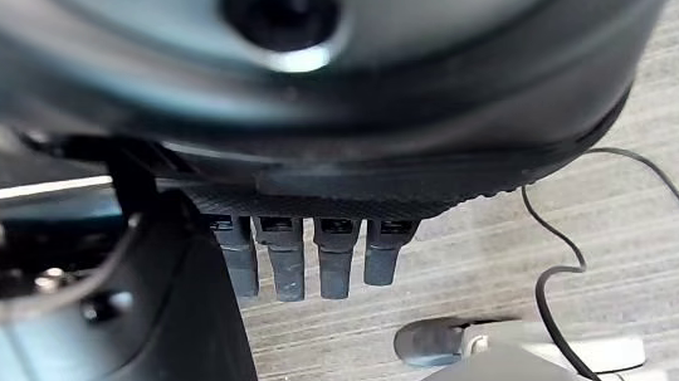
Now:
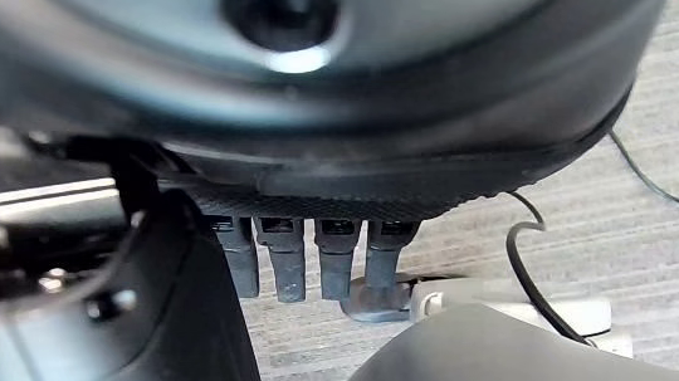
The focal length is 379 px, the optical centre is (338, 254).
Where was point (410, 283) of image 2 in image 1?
[462, 327]
